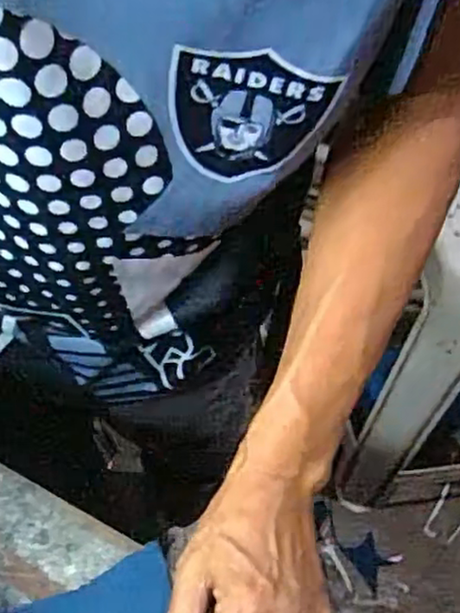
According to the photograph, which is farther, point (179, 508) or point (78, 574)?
point (179, 508)

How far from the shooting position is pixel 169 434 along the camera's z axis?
0.743 m

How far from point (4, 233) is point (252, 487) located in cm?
18.8

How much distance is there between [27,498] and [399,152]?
0.983 feet

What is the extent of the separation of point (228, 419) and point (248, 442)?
338 millimetres

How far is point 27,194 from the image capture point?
30.7 centimetres

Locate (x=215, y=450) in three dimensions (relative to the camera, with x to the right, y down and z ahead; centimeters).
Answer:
(-1.6, 16.1, 72.5)

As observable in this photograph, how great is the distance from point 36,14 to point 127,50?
35mm

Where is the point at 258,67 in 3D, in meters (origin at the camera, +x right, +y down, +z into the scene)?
(0.010, -0.087, 0.276)

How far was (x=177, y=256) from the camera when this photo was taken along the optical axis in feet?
1.220

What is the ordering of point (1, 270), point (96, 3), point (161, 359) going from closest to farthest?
point (96, 3), point (1, 270), point (161, 359)

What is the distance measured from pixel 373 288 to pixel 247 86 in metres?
0.142

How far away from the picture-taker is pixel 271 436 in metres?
0.377

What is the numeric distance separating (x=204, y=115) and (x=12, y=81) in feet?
0.258

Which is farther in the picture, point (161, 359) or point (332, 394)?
point (161, 359)

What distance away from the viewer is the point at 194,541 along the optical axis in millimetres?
363

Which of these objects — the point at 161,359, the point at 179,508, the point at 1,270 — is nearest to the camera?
the point at 1,270

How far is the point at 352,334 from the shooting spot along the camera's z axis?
378mm

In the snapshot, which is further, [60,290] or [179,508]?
[179,508]

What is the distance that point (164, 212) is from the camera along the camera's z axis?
33.4 cm

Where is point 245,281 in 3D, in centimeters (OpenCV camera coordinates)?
(1.5, -2.1, 71.7)

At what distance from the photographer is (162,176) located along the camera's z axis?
315 mm

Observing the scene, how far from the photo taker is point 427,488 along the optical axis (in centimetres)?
132.6
